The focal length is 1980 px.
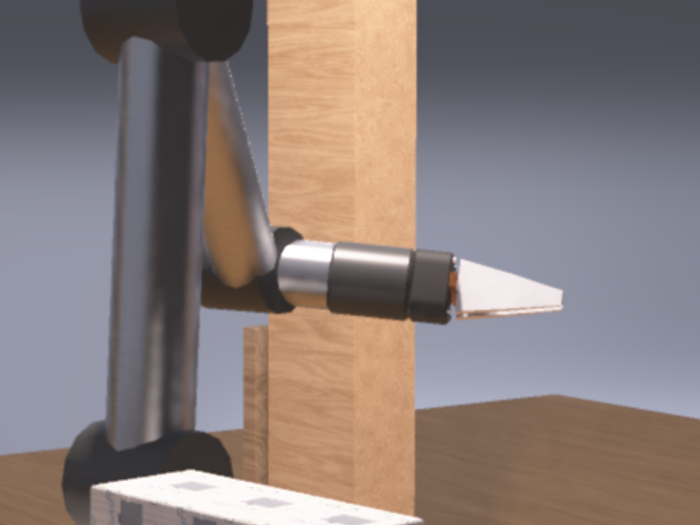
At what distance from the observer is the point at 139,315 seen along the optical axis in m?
1.181

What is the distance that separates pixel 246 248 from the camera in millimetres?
1519

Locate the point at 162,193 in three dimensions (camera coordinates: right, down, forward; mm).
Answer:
(-112, -41, 1179)

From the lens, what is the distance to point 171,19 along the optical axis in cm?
115.7

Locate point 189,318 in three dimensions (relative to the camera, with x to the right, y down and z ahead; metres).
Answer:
(-0.097, 0.034, 1.193)

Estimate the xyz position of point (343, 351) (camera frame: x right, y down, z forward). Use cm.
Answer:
(-0.8, 11.7, 260.7)

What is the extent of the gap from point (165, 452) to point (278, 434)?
1.574 m

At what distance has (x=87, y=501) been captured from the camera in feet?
3.919

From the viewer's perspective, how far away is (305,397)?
2681 millimetres

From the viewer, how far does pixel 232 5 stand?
119.3cm

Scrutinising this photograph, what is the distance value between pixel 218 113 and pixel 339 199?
1300 millimetres

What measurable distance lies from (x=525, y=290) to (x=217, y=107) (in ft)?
1.292

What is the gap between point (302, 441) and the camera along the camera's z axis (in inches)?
105.95

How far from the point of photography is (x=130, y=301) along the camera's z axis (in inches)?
46.61

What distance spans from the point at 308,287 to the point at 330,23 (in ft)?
3.459

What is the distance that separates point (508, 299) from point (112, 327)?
47.7cm

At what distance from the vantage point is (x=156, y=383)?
46.53 inches

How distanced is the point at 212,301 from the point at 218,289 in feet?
0.067
